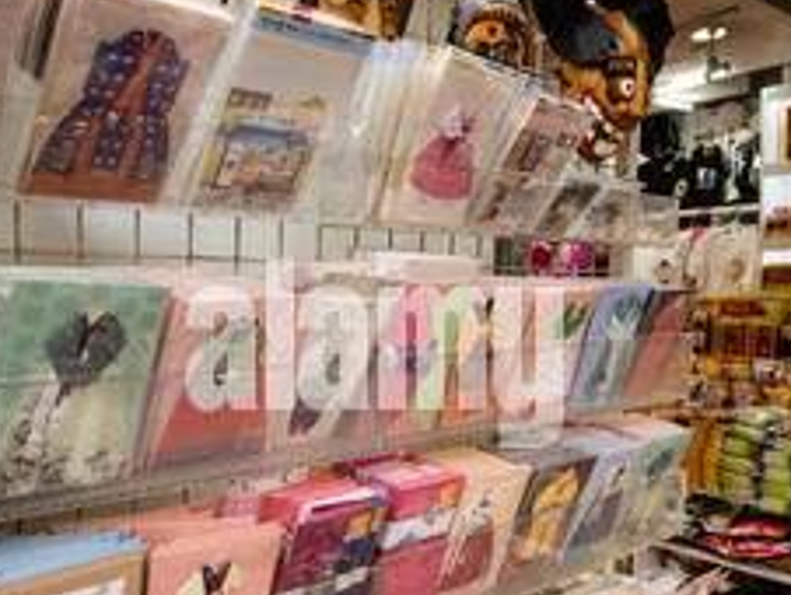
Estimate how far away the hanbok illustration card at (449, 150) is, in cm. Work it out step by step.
Endpoints: (471, 54), (421, 225)
Physical size: about 28.5 cm
Apparent size = sqrt((471 - 421)^2 + (225 - 54)^2) = 178 px
Focal length: about 760 px
Distance from the camera = focal length * physical size / apparent size = 760 * 28.5 / 178 = 121.7 cm
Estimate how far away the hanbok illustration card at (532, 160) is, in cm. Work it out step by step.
Endpoints: (561, 95), (495, 235)
Physical size: about 27.8 cm
Apparent size = sqrt((561 - 495)^2 + (235 - 95)^2) = 155 px
Distance from the camera = focal length * physical size / apparent size = 760 * 27.8 / 155 = 136.3 cm
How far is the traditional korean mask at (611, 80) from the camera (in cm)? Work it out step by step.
Endpoints: (604, 10), (603, 165)
Physical size: about 35.7 cm
Apparent size = sqrt((604 - 603)^2 + (165 - 10)^2) = 155 px
Distance from the camera = focal length * physical size / apparent size = 760 * 35.7 / 155 = 175.0 cm
